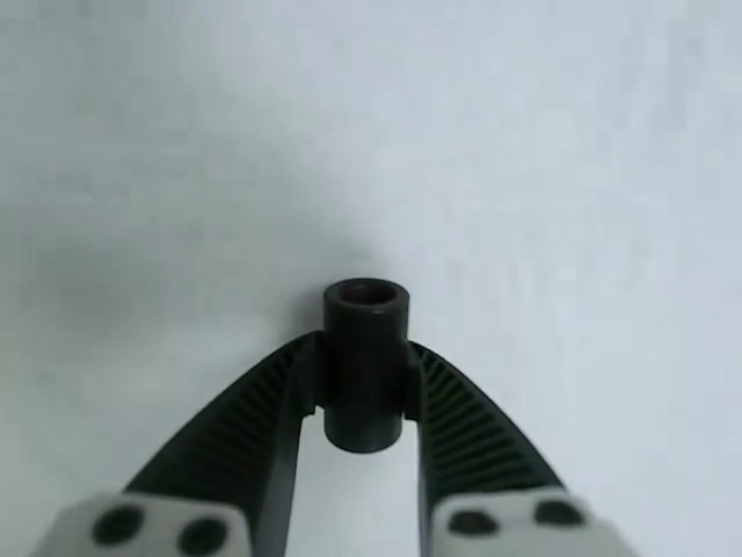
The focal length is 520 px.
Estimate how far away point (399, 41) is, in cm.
10.8
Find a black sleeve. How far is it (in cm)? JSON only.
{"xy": [365, 313], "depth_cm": 11.0}
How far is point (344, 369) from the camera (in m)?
0.117
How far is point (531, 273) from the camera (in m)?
0.125
